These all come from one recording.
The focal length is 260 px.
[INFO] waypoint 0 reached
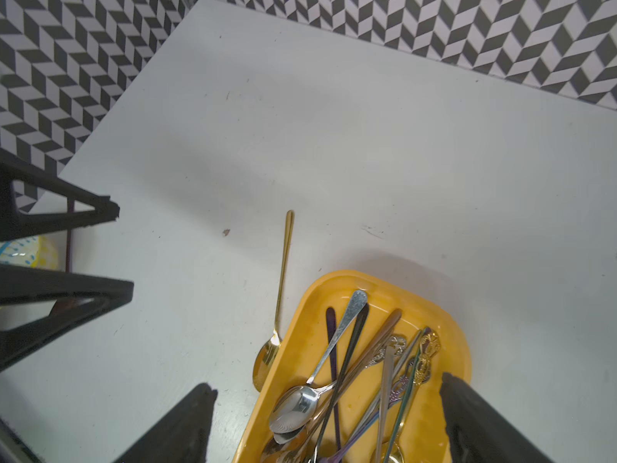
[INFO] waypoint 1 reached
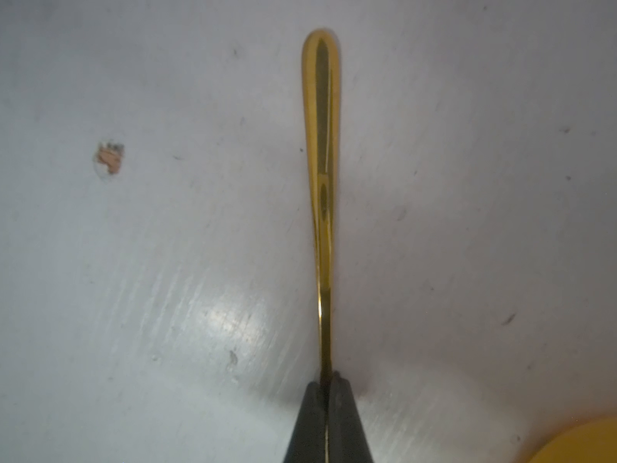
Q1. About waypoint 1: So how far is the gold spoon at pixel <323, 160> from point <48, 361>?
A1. Around 121 mm, point to point.

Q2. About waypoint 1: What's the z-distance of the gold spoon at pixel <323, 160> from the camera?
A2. Somewhere near 81 mm.

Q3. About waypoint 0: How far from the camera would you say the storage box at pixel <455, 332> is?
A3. It's 230 mm away.

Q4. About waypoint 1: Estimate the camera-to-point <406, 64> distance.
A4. It's 79 mm away.

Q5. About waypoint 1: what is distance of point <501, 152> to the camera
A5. The depth is 82 mm.

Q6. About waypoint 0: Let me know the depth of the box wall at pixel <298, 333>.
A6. Estimated at 274 mm.

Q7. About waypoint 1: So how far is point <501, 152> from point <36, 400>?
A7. That's roughly 185 mm.

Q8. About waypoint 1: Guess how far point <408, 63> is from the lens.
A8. The depth is 79 mm.

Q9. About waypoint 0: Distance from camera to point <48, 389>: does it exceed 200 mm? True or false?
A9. true

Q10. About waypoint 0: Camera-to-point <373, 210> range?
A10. That's 353 mm.

